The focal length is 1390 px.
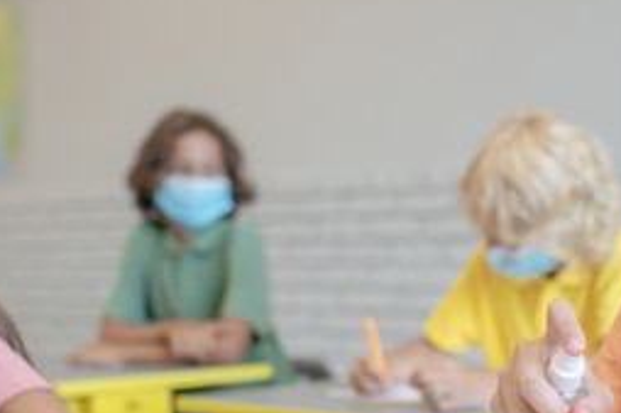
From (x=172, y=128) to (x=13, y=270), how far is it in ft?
8.40

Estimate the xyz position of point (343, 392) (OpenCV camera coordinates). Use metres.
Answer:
(0.06, 0.35, 2.59)

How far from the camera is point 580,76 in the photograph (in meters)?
3.76

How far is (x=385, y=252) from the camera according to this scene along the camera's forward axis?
168 inches

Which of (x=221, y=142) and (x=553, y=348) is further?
(x=221, y=142)

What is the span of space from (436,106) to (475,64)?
0.19 metres

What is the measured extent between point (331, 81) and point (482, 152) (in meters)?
1.98

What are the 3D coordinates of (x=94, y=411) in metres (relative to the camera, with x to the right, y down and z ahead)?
(-0.43, 0.40, 2.74)

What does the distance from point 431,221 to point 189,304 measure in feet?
3.11

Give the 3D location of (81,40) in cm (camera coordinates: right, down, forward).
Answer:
(-89, -64, 551)

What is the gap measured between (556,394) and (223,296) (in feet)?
7.72

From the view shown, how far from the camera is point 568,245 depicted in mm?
2461

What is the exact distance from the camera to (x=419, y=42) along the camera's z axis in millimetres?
4218

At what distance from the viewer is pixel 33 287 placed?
572 centimetres

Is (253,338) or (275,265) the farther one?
(275,265)

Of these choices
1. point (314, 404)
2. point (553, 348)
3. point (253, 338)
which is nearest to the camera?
point (553, 348)

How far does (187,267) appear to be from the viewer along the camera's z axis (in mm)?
3471

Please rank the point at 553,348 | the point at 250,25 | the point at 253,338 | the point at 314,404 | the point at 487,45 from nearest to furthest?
the point at 553,348
the point at 314,404
the point at 253,338
the point at 487,45
the point at 250,25

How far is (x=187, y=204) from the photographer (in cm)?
342

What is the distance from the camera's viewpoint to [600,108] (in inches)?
146

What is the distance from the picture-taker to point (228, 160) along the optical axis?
348cm

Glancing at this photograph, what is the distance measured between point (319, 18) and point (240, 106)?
0.47 meters

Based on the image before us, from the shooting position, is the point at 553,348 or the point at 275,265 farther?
the point at 275,265
